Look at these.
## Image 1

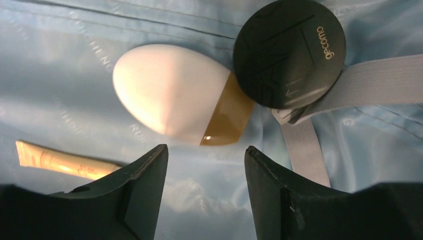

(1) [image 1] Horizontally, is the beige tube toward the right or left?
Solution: left
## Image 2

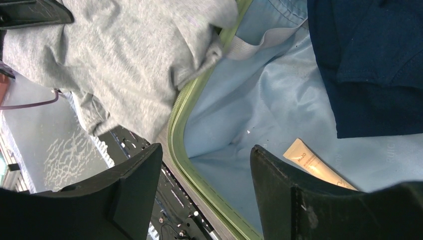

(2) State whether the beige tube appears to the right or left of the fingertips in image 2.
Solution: right
